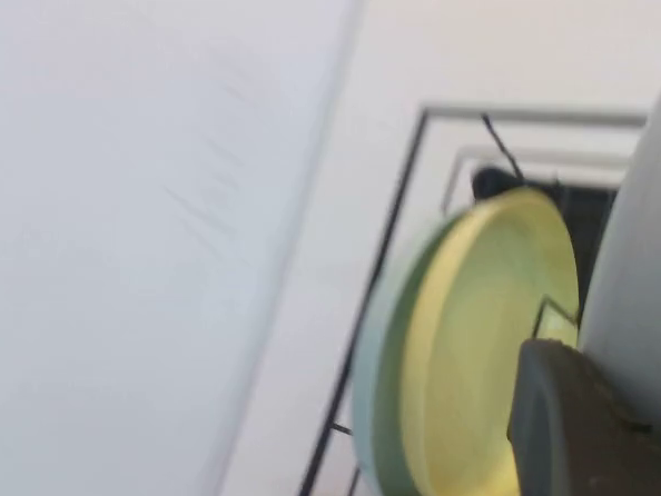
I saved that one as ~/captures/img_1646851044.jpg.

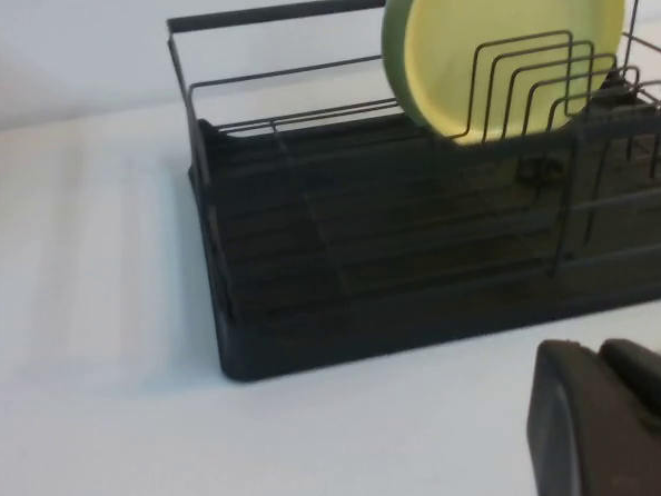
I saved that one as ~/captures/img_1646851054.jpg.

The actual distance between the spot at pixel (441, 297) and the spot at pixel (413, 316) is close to 25mm.
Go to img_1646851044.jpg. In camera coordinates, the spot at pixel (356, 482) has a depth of 556mm.
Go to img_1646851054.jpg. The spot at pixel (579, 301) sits 432mm from the camera.
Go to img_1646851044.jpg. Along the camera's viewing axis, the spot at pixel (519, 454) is 114mm out.
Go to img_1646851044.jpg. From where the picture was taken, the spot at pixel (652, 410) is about 95mm away.
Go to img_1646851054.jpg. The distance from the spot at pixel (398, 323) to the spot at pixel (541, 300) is 92mm.
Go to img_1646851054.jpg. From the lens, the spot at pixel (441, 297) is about 450mm away.
